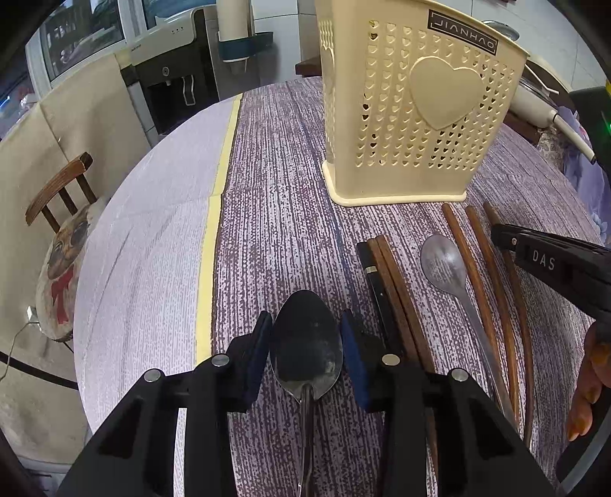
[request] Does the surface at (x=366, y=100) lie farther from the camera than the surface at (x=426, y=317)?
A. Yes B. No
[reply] B
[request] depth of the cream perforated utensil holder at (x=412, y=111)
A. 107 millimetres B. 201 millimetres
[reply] A
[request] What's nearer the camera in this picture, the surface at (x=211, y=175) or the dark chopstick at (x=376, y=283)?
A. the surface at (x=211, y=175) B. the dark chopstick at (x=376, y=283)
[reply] B
